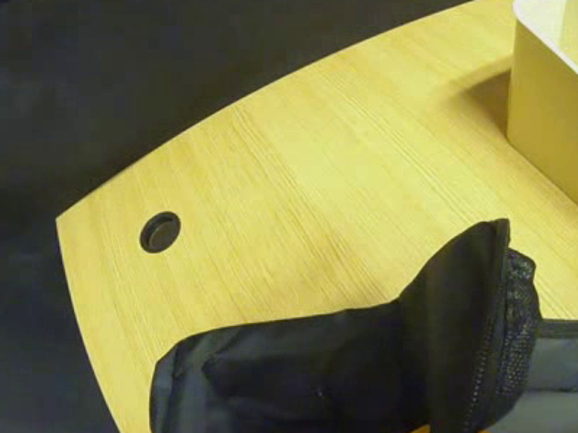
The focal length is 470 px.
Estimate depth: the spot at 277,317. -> 430 millimetres
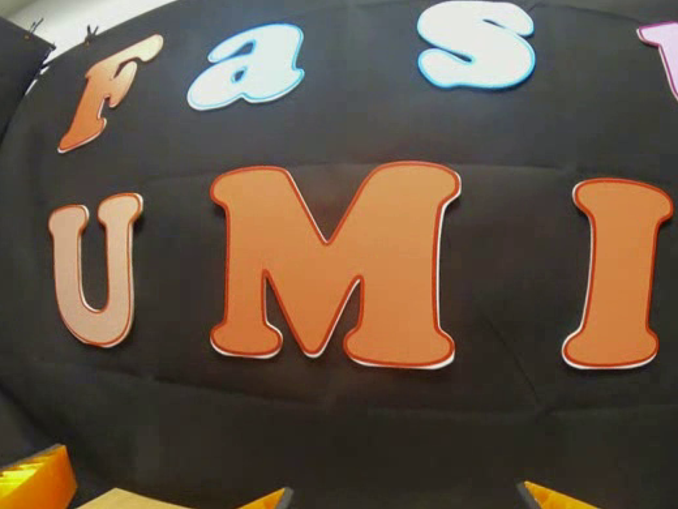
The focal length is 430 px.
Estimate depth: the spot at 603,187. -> 499 millimetres
